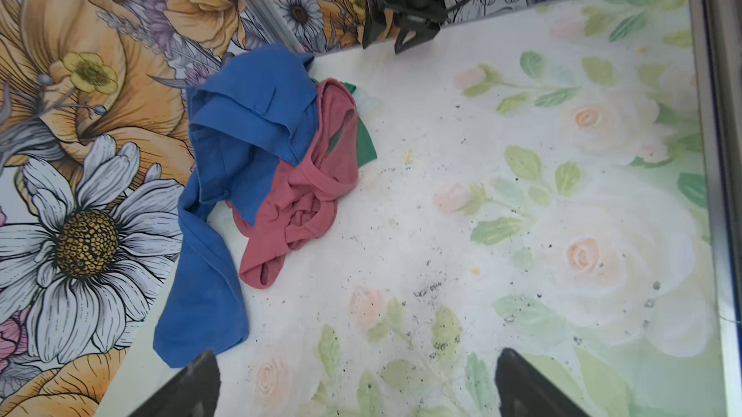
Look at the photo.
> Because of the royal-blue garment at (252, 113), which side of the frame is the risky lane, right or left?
Left
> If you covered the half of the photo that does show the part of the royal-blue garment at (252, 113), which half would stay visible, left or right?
Right
